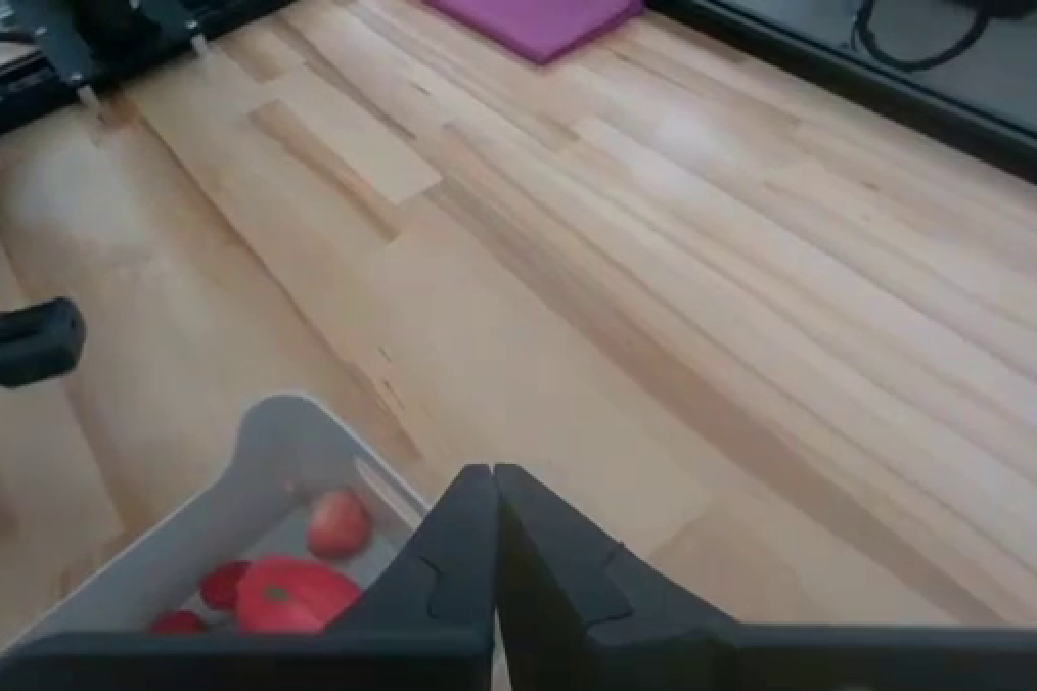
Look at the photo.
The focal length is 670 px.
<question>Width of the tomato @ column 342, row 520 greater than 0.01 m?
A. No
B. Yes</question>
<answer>B.</answer>
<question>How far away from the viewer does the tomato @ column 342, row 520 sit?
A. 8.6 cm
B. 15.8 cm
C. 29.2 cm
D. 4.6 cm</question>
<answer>C.</answer>
